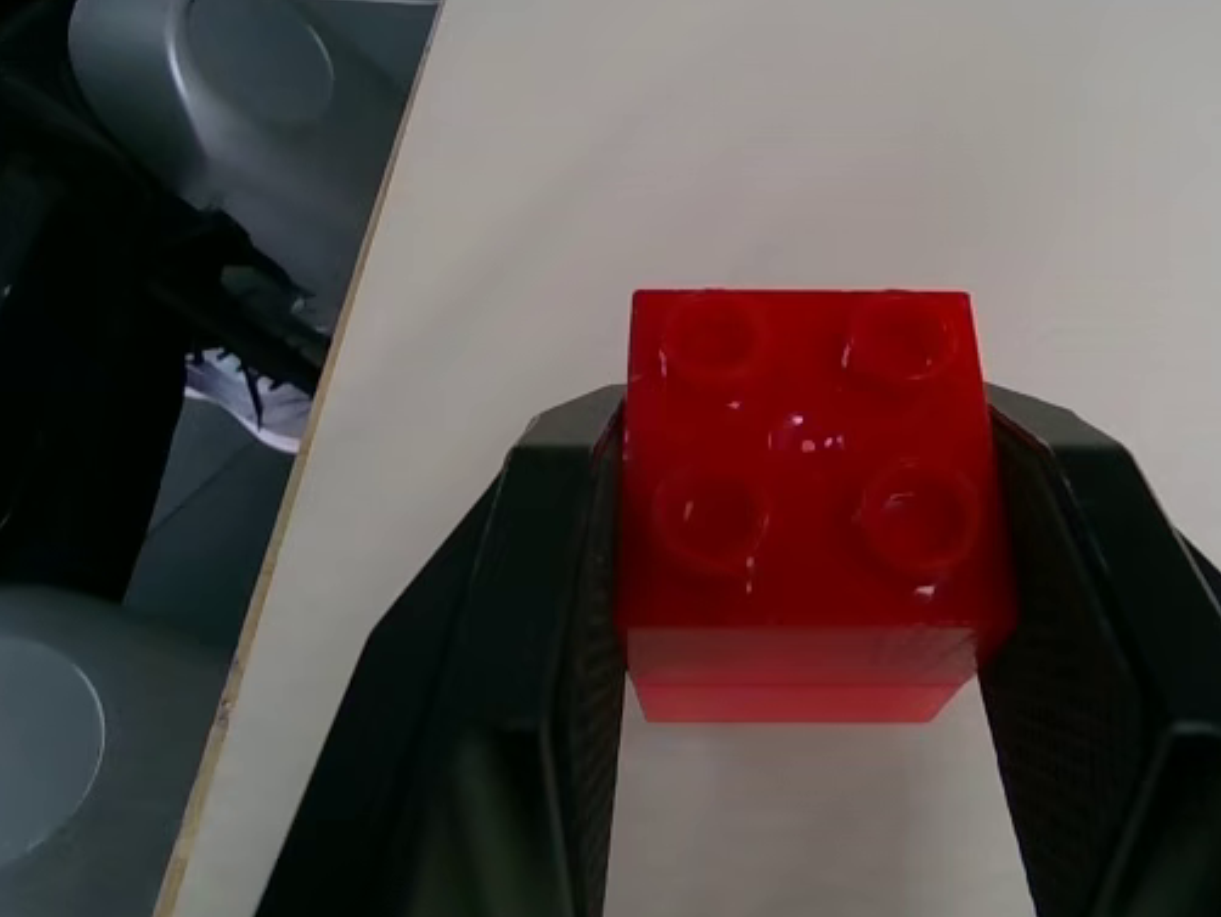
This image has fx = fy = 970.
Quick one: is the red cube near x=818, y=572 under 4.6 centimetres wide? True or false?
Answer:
true
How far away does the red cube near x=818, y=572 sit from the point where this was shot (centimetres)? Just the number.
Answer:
7.6
